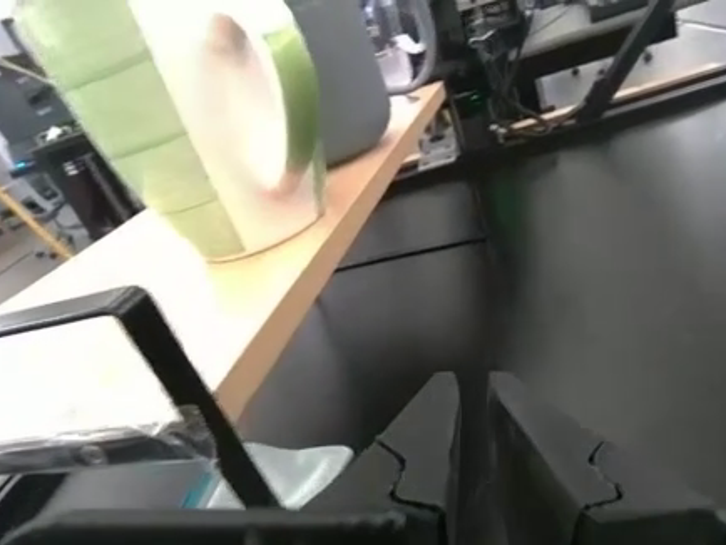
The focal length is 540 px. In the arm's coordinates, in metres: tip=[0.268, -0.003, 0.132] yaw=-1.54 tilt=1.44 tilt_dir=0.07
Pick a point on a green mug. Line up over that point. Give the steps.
Green mug: at (204, 117)
Where the gripper would land: below the image
Gap right in the image ~ -0.062 m
Gap up in the image ~ 0.088 m
Image right, in the arm's axes = (cos(yaw), sin(yaw)) = (cos(-1.54), sin(-1.54)) = (0.031, -1.000)
Image up, in the arm's axes = (-sin(yaw), cos(yaw)) = (1.000, 0.031)
Move = gap right * image right + gap up * image up = -0.062 * (0.031, -1.000) + 0.088 * (1.000, 0.031) = (0.086, 0.065) m
Target = tip + move = (0.268, -0.003) + (0.086, 0.065) = (0.354, 0.062) m
Distance to move = sqrt(0.086**2 + 0.065**2) = 0.108 m
Lined up before moving (within 0.02 m)? 0.108 >= 0.02, so no
